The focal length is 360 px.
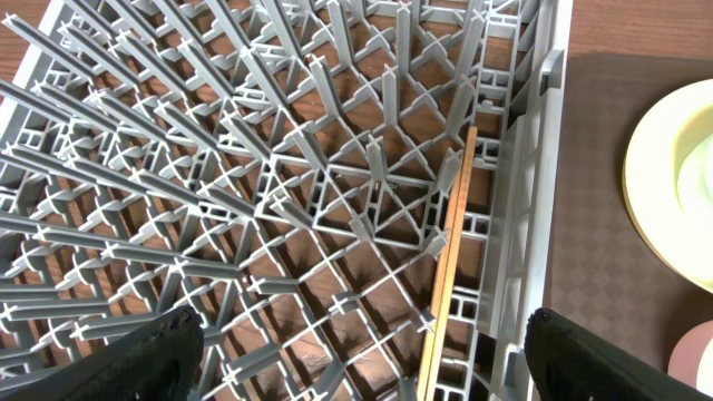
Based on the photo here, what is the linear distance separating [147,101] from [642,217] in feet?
1.470

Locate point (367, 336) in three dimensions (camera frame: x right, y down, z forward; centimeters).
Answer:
(0.6, 11.0, 29.4)

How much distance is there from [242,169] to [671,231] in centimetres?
35.8

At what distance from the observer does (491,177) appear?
308 mm

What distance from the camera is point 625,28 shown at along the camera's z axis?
33.9cm

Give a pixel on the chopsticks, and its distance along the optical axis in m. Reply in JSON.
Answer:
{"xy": [452, 256], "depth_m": 0.281}

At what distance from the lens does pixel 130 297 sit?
318mm

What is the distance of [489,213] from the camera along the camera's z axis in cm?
30.2

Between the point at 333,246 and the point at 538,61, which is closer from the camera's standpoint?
the point at 538,61

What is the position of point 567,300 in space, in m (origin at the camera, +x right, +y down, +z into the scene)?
(0.165, 0.079, 0.285)

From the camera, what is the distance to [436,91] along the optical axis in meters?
0.323

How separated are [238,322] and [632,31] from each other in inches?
17.55

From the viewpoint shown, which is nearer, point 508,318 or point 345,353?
point 508,318

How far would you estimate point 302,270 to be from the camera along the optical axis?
1.020 feet

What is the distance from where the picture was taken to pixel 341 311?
0.914 feet

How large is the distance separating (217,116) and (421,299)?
253mm

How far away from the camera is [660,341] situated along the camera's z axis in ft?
0.893

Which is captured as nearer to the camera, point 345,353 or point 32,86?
point 345,353
